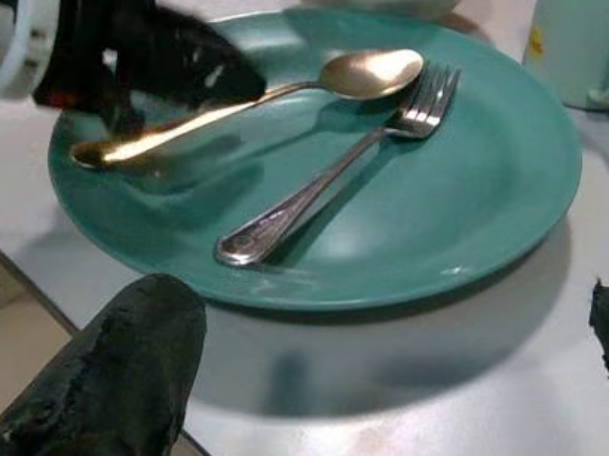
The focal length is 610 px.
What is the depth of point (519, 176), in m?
0.270
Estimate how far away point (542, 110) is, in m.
0.289
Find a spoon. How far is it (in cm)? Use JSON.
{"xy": [367, 75], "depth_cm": 31.9}
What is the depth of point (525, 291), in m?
0.238
